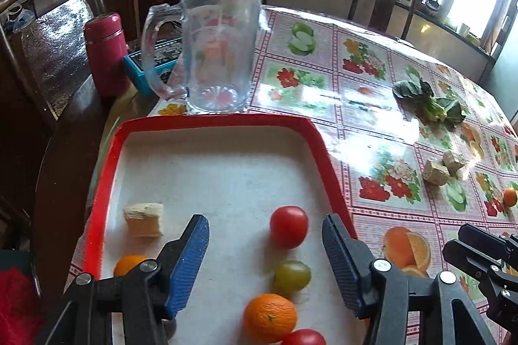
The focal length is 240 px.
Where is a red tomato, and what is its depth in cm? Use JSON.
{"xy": [288, 226], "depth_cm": 17.3}
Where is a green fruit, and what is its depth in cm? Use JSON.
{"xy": [292, 275], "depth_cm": 15.2}
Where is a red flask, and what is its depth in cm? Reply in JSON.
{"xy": [107, 53], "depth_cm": 27.4}
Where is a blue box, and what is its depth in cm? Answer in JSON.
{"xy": [137, 76], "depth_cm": 26.4}
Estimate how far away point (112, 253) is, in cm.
15.5
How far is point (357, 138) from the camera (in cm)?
28.8
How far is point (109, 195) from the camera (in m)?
0.17
